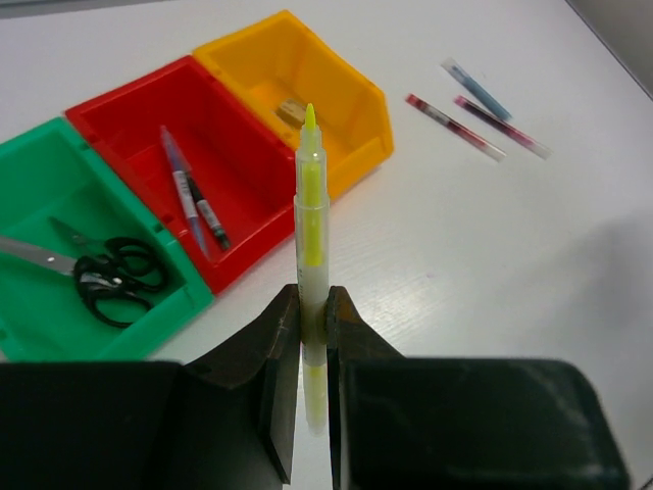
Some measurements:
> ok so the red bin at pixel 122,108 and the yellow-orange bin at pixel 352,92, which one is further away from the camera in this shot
The yellow-orange bin
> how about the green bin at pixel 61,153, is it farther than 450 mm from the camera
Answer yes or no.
No
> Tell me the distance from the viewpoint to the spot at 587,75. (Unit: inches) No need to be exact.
24 in
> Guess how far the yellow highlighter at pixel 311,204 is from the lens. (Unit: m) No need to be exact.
0.12 m
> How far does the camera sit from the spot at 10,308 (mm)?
274 mm
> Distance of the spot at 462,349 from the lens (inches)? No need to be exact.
15 in
